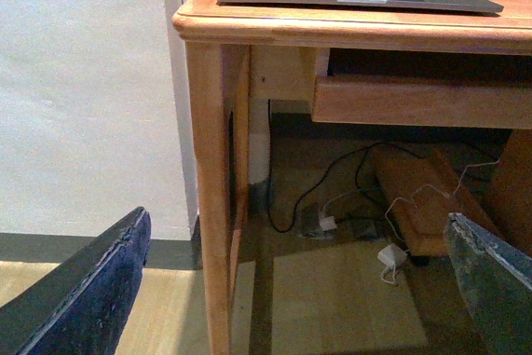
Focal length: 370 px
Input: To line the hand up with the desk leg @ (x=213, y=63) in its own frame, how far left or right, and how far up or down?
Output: left by 0.059 m, down by 0.047 m
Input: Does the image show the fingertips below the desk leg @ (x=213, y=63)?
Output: yes
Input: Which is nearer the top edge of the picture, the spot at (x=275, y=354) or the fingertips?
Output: the fingertips
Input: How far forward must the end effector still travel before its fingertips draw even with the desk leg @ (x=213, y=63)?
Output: 0.290 m
